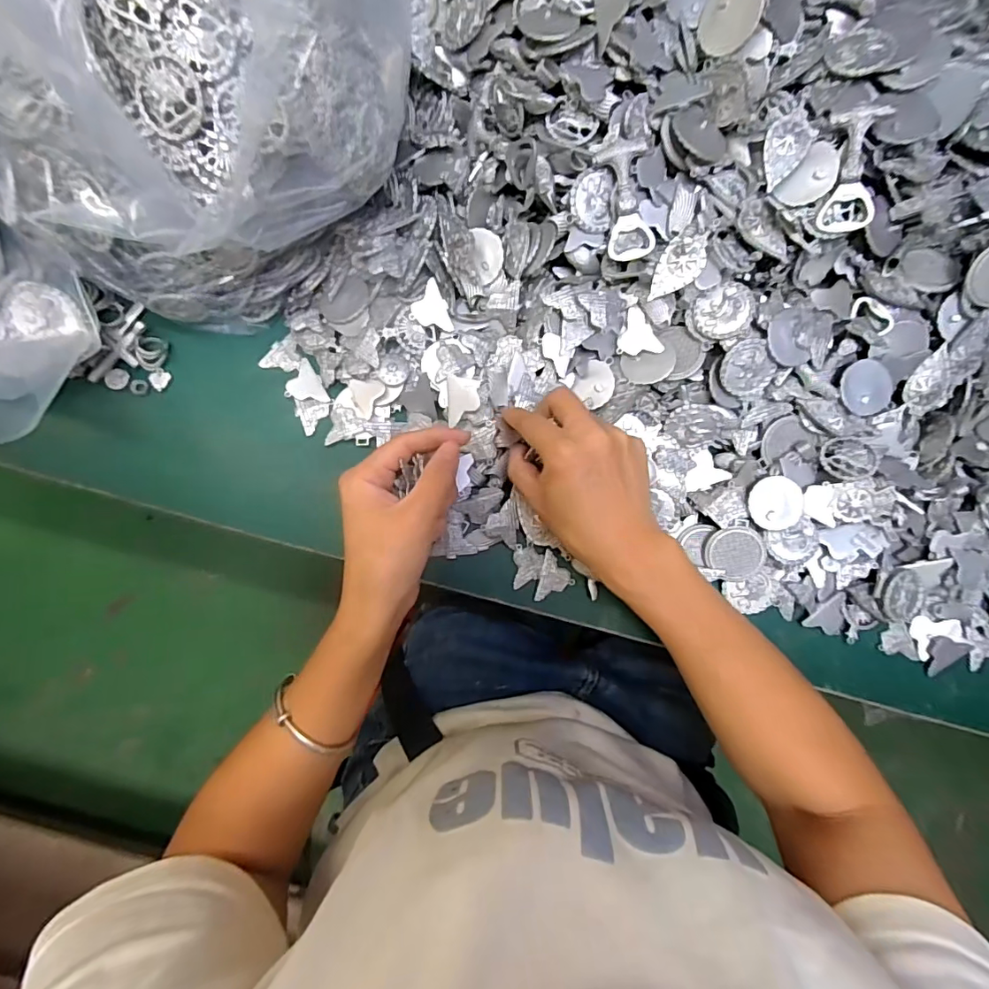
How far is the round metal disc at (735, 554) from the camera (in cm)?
36.5
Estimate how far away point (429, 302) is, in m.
0.356
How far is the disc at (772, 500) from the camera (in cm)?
36.0
